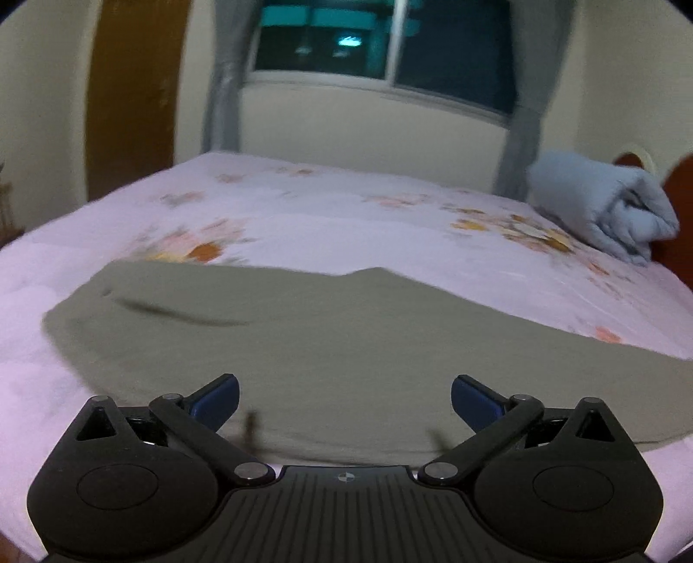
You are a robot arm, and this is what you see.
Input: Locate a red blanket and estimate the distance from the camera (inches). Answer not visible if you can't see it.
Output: not visible
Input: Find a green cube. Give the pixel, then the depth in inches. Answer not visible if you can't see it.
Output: not visible
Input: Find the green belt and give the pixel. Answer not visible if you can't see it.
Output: not visible
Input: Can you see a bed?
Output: Yes.
